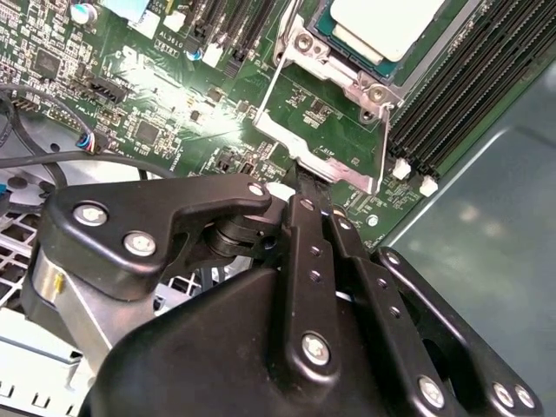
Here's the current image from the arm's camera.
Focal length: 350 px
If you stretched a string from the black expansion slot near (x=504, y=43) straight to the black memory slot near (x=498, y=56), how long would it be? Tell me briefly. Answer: Around 0.6 cm, point to point.
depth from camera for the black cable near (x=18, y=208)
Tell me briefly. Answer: Looks like 20.7 cm.
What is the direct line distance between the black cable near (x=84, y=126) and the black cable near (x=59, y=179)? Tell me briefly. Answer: Around 4.1 cm, point to point.
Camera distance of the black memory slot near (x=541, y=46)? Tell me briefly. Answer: Maybe 17.0 cm.
